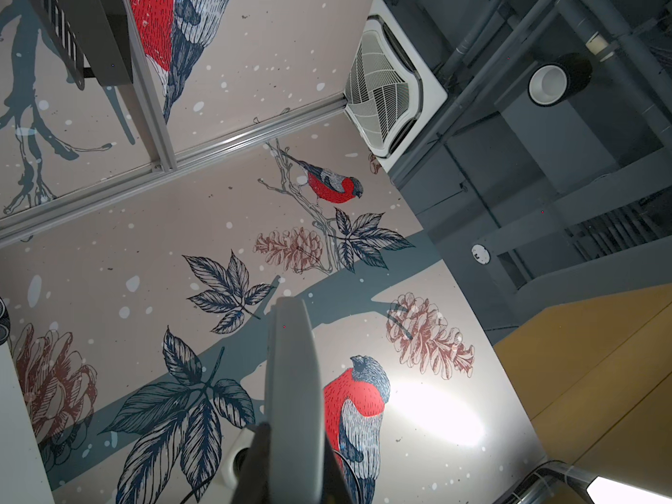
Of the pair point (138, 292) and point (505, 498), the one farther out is point (505, 498).
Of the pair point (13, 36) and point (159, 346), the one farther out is point (159, 346).
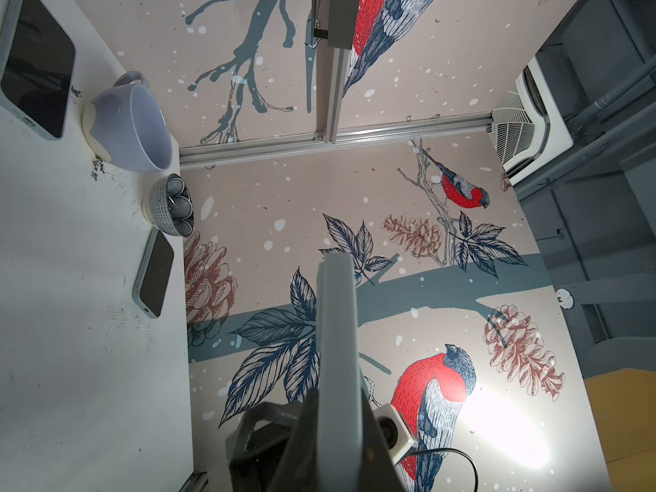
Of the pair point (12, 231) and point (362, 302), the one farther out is point (362, 302).
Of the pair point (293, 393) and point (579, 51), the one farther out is point (579, 51).
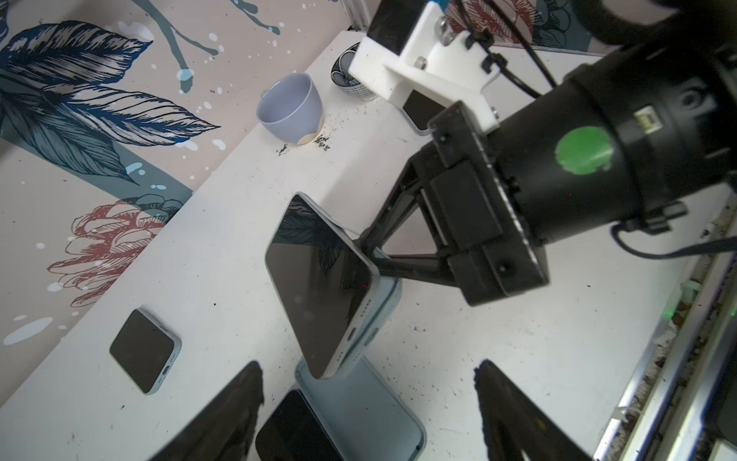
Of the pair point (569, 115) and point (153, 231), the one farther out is point (153, 231).
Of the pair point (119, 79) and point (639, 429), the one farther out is point (119, 79).
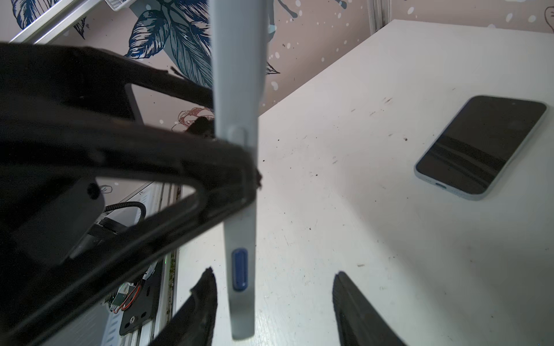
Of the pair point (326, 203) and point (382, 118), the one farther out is point (382, 118).
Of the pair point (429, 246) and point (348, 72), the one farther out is point (348, 72).
